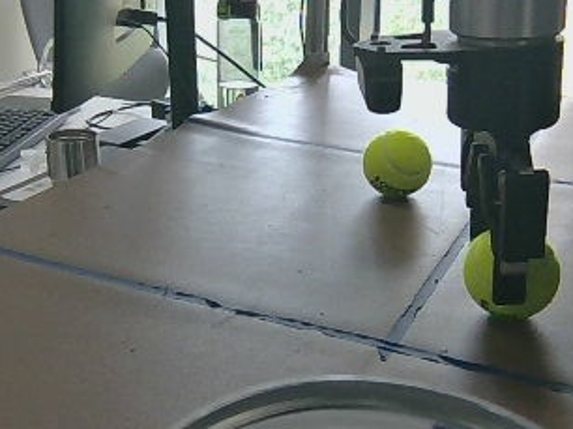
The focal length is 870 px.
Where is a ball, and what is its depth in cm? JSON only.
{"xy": [396, 156], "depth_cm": 83.4}
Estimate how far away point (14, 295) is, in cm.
65.1
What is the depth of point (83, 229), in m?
0.77
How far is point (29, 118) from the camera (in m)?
1.43
